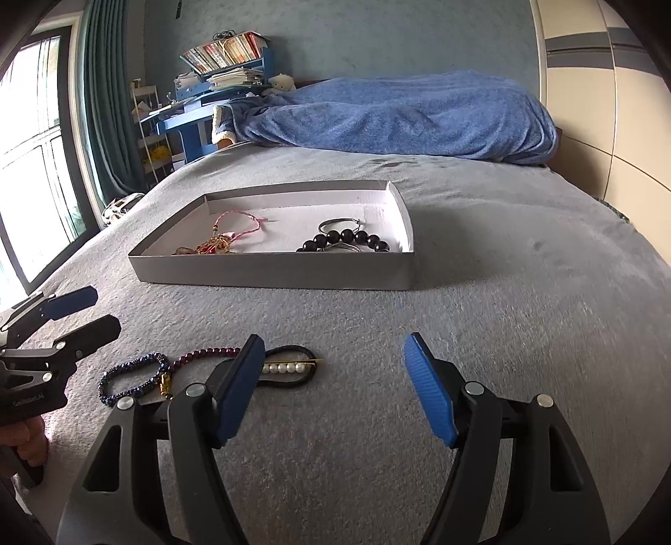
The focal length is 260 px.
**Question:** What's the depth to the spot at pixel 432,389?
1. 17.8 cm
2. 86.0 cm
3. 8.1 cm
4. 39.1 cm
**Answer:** 3. 8.1 cm

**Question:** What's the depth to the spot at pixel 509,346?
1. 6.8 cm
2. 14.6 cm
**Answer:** 2. 14.6 cm

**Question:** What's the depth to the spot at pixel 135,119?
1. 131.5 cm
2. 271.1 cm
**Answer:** 1. 131.5 cm

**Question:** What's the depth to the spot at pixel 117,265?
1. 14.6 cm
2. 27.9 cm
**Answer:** 2. 27.9 cm

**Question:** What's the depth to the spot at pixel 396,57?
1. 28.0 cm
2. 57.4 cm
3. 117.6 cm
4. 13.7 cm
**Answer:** 3. 117.6 cm

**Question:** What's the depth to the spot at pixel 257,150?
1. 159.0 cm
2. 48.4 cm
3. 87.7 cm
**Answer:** 3. 87.7 cm

